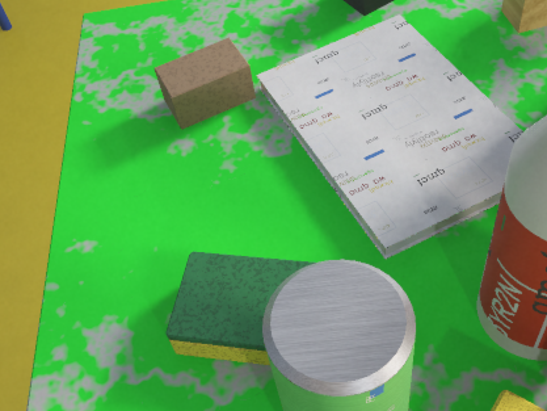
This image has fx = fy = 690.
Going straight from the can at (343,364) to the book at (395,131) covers 260 mm.
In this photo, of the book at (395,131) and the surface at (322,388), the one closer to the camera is the surface at (322,388).
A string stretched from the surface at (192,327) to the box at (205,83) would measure 205 mm.
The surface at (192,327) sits 409 mm from the camera.
